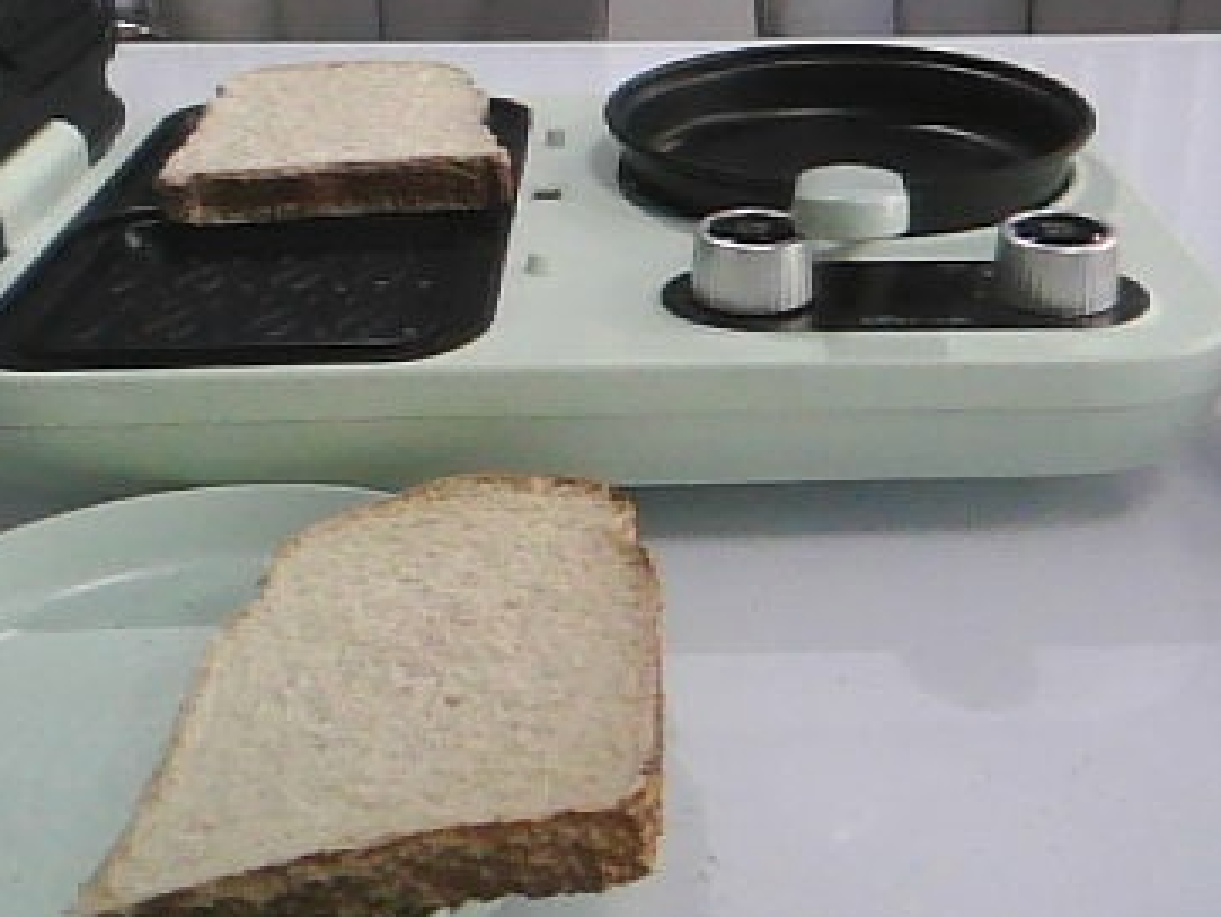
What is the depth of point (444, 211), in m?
0.53
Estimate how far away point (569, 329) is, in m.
0.45
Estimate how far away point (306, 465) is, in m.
0.43
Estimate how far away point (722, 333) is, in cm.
44.3
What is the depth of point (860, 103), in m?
0.64
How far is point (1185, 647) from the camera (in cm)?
41.4
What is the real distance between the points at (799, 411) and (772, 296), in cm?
3.6
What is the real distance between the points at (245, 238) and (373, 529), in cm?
15.3
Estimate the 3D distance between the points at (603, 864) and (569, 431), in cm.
15.6
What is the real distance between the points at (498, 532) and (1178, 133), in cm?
52.6
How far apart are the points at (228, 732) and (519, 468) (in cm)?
11.5
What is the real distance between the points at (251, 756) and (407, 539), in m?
0.08
